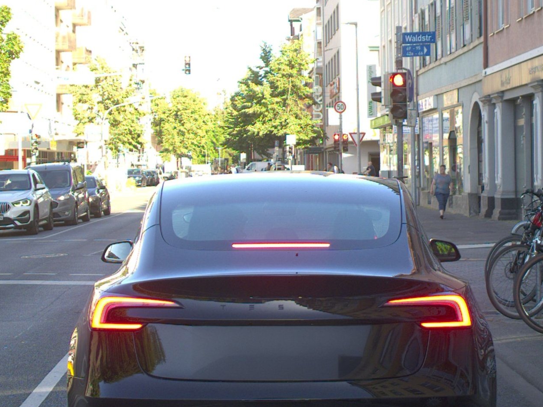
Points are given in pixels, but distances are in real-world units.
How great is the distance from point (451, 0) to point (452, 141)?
15.2ft

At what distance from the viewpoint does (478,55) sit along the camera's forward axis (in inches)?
1705

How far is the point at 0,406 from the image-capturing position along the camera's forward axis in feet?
30.6

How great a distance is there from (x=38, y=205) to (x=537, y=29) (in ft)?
40.6

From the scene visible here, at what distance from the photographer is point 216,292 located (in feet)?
18.9

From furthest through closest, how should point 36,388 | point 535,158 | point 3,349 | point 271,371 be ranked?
1. point 535,158
2. point 3,349
3. point 36,388
4. point 271,371

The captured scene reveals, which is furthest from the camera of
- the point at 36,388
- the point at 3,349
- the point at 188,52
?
the point at 188,52

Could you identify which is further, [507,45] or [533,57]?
[507,45]

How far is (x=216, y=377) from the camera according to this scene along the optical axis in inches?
225

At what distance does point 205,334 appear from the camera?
5692 millimetres

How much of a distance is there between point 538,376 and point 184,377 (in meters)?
5.20

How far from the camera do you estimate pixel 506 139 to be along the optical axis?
1533 inches

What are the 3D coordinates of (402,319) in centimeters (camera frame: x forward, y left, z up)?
(581, -52, -45)

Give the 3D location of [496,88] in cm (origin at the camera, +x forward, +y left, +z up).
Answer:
(4058, -619, 315)

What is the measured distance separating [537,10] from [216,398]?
98.9 feet

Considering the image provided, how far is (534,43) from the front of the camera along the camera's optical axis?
34714mm

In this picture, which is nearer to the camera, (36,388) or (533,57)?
(36,388)

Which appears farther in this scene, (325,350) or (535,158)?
(535,158)

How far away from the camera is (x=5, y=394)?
32.2ft

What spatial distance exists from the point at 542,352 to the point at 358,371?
6.27 meters

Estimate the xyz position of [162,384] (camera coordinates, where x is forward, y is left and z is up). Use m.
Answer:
(5.82, 0.43, -0.71)

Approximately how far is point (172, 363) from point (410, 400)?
3.06 ft

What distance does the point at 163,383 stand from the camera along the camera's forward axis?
568 centimetres
